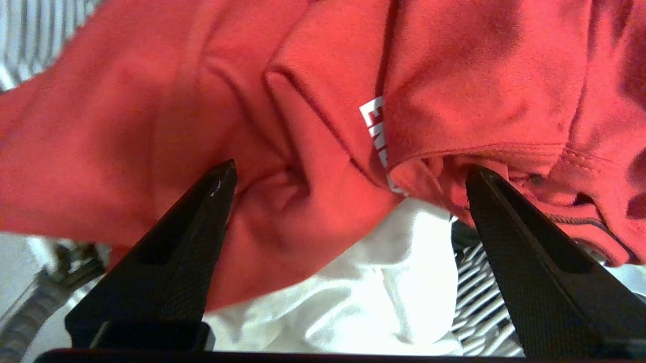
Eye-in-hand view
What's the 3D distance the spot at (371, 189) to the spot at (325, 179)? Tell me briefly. Best guess: 2.5 centimetres.
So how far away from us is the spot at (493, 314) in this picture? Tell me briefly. Its depth is about 23.0 centimetres.
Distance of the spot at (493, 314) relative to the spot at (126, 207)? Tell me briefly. My estimate is 23.5 centimetres.
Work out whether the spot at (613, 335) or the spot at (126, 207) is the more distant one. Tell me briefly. The spot at (126, 207).
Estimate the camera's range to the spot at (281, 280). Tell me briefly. 15.5 centimetres, roughly.
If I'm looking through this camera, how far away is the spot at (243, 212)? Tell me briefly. Depth: 15.0 centimetres.
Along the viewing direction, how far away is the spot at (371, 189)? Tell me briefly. The depth is 15.1 centimetres.
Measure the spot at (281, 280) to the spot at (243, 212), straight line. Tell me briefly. My estimate is 3.7 centimetres.
